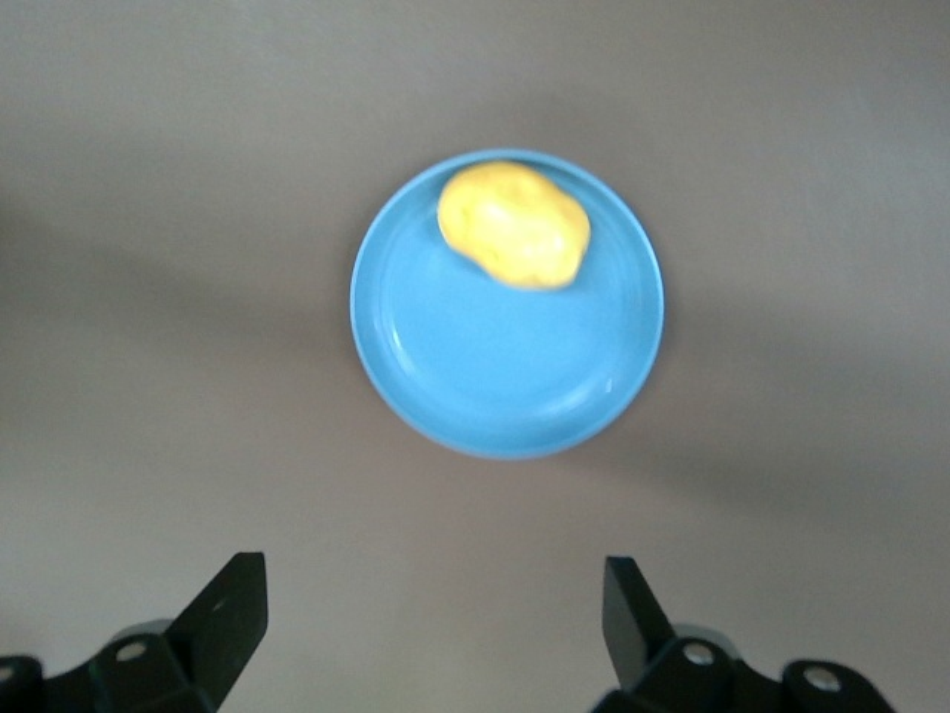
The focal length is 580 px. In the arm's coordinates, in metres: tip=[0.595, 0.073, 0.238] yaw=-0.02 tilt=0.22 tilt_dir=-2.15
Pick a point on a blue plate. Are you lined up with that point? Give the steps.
Blue plate: at (502, 372)
Spot straight below the gripper: (499, 343)
Gap right in the image: about 0.001 m
Gap up in the image: about -0.020 m
Image right, in the arm's axes = (cos(yaw), sin(yaw)) = (cos(-0.02), sin(-0.02)) = (1.000, -0.020)
Image up, in the arm's axes = (-sin(yaw), cos(yaw)) = (0.020, 1.000)
Move = gap right * image right + gap up * image up = 0.001 * (1.000, -0.020) + (-0.020) * (0.020, 1.000) = (0.001, -0.020) m
Goal = tip + move = (0.595, 0.073) + (0.001, -0.020) = (0.596, 0.053) m
Distance to move = sqrt(0.001^2 + (-0.020)^2) = 0.02002 m
Lined up (within 0.02 m)? 0.02002 >= 0.02, so no
